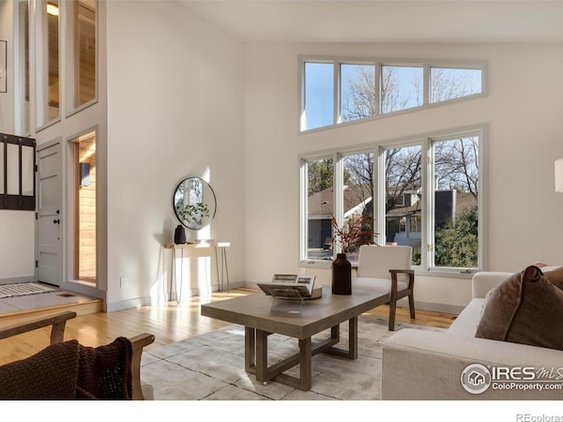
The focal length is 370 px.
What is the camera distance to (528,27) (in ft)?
11.2

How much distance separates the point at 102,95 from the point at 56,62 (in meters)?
2.19

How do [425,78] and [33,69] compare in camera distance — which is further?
[33,69]

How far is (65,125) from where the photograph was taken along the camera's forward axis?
16.5ft

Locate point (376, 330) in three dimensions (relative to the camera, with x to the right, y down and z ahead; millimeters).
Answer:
(903, 1136, 3487)

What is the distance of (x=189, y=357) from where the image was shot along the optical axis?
2.73 m

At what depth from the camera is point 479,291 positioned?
114 inches

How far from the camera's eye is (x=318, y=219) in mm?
5513

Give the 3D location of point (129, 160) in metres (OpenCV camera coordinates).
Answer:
(-1.88, -0.62, 4.48)

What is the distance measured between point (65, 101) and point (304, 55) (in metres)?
3.51

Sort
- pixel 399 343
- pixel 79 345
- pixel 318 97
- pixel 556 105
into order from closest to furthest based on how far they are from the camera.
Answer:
pixel 79 345 < pixel 399 343 < pixel 556 105 < pixel 318 97

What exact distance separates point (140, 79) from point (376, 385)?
435cm

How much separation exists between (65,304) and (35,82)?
3.75 metres

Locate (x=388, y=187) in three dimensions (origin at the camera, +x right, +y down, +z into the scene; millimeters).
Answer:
(1406, -316, 4854)

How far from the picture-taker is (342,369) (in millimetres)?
2505

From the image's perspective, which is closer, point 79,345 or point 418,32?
point 79,345

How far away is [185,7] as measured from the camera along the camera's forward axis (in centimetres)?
523

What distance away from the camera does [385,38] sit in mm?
4571

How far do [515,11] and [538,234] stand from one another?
2103 millimetres

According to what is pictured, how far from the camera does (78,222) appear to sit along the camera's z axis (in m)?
5.13

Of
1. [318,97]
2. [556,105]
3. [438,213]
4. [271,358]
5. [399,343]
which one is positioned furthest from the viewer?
[318,97]

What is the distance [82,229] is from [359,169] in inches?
175

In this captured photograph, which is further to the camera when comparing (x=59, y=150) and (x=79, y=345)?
(x=59, y=150)
